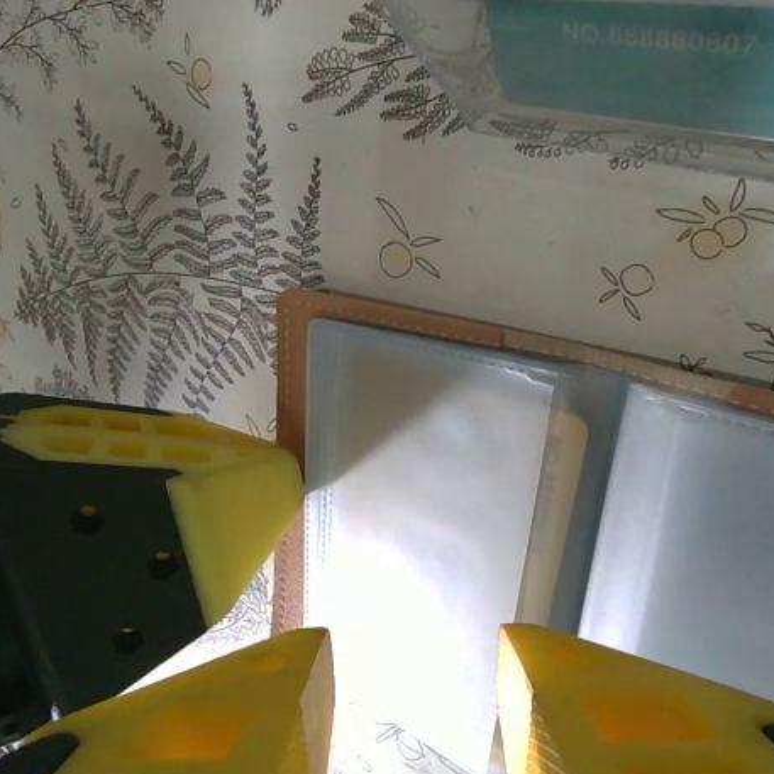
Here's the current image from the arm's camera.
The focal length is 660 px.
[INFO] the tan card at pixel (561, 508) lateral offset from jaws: right: 2.8 centimeters
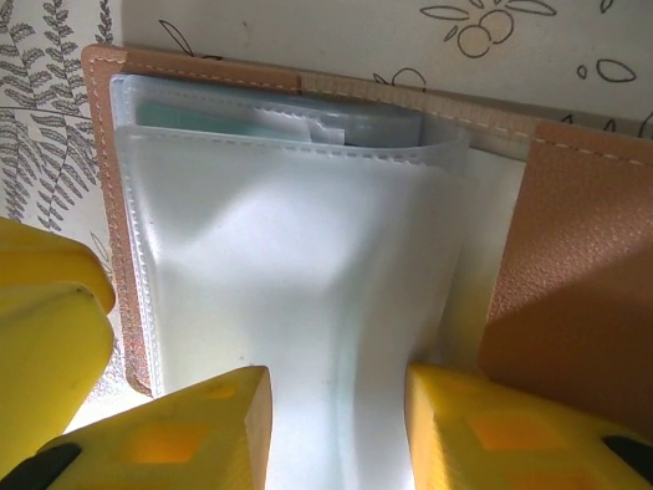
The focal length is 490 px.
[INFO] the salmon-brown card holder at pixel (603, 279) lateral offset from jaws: right: 3.5 centimeters
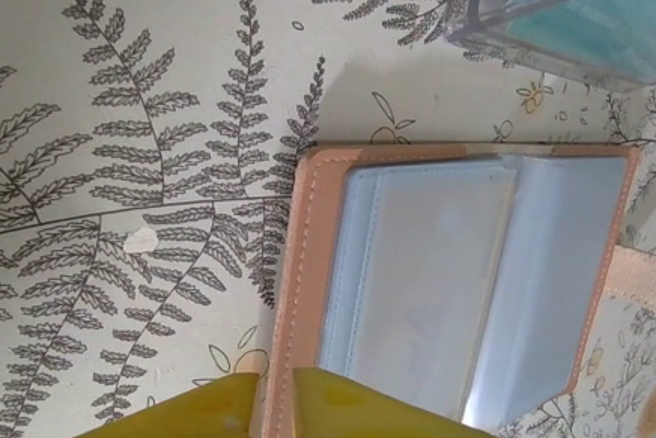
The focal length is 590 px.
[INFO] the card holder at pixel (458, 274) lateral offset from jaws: right: 5.3 centimeters
